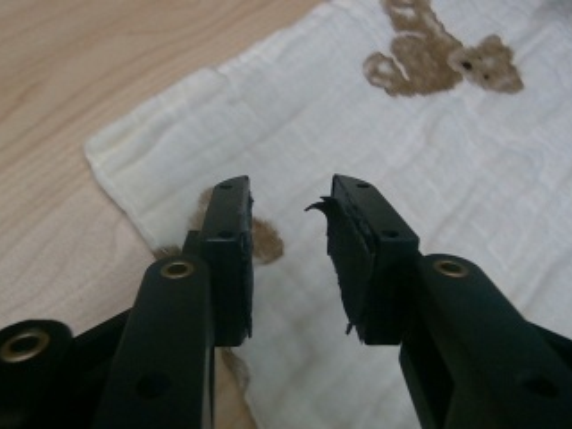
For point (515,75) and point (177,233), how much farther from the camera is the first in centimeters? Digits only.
6
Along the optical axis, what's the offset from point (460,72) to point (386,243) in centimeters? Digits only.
-11
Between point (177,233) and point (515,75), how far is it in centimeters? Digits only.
18
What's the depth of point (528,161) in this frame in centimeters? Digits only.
18
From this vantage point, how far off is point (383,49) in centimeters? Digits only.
19
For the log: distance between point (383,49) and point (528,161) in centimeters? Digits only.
8
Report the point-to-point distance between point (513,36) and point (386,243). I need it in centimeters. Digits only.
19
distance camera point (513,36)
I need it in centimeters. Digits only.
21
